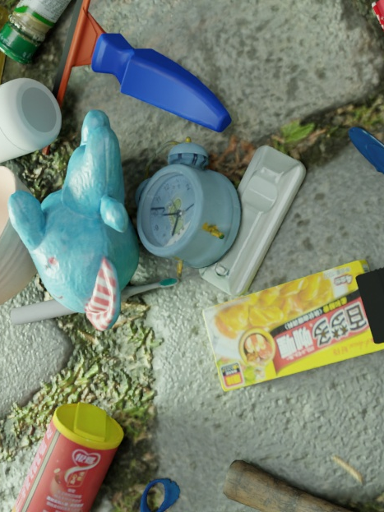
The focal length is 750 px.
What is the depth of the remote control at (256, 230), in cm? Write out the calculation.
Opposite edges: (285, 153), (217, 288)
Actual span across the line of sight ≈ 13.3 cm
Span in pixels = √((285 - 217)² + (288 - 153)²) = 151 px
Depth = focal length · actual span / span in pixels = 750 · 13.3 / 151 = 66.1 cm
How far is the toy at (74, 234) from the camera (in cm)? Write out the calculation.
Opposite edges: (82, 126), (118, 316)
Actual span across the line of sight ≈ 16.7 cm
Span in pixels = √((118 - 82)² + (316 - 126)²) = 193 px
Depth = focal length · actual span / span in pixels = 750 · 16.7 / 193 = 64.9 cm
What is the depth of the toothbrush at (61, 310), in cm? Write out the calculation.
Opposite edges: (10, 317), (175, 284)
Actual span across the line of sight ≈ 16.1 cm
Span in pixels = √((175 - 10)² + (317 - 284)²) = 168 px
Depth = focal length · actual span / span in pixels = 750 · 16.1 / 168 = 71.9 cm
